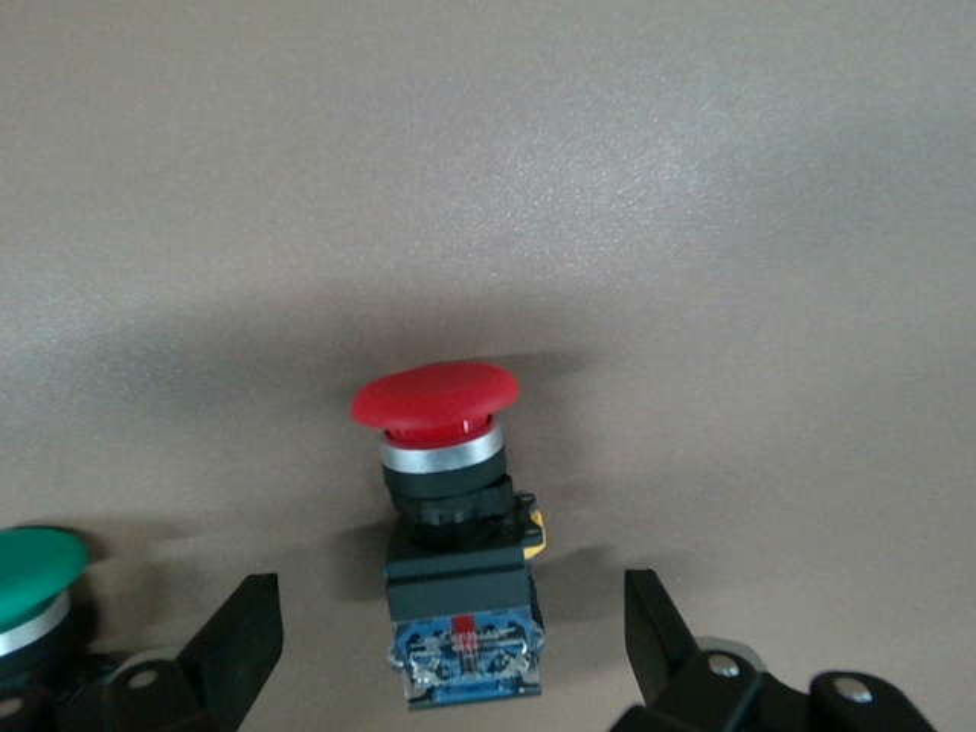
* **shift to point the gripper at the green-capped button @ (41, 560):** Left 105 millimeters, up 12 millimeters
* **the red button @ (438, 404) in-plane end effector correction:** Left 2 millimeters, up 54 millimeters
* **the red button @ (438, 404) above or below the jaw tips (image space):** Above
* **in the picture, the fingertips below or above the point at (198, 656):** Above
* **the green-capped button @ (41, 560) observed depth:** 151 millimeters
